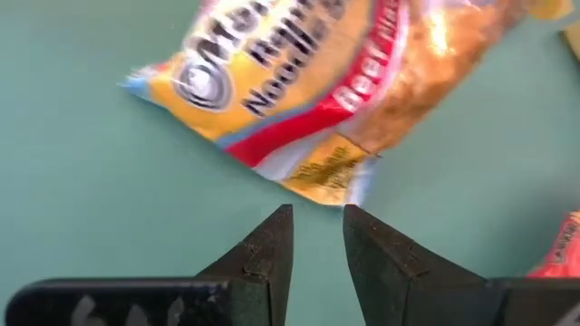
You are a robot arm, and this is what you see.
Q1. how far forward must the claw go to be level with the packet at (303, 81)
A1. 0.8 inches

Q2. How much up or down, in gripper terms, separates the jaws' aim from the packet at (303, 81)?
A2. Up by 1.9 inches

